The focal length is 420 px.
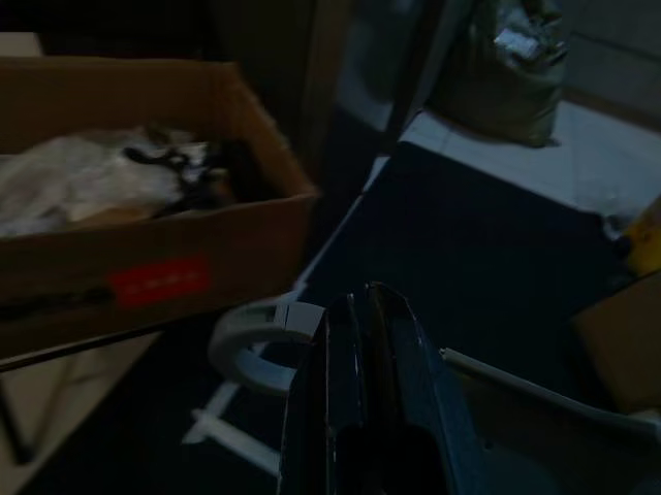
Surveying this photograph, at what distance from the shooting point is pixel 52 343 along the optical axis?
0.43 meters

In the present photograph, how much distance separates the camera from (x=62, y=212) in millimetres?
494

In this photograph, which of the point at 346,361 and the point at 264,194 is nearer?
the point at 346,361

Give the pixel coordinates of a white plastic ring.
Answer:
(257, 345)

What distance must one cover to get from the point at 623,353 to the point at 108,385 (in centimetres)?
103.7

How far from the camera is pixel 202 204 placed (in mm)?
473

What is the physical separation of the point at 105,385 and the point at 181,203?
0.53m

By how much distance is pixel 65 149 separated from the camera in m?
0.49

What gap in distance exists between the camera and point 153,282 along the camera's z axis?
16.45 inches

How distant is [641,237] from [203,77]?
51.56 inches

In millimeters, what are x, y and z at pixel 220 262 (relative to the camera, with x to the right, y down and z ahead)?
(-115, 21, 439)

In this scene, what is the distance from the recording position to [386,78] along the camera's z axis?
93.7cm

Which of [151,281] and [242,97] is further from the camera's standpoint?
[242,97]

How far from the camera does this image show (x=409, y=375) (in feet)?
0.23

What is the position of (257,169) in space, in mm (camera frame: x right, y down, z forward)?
(-96, -96, 552)

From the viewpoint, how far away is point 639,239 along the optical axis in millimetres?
1262

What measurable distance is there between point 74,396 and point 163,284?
0.53 m
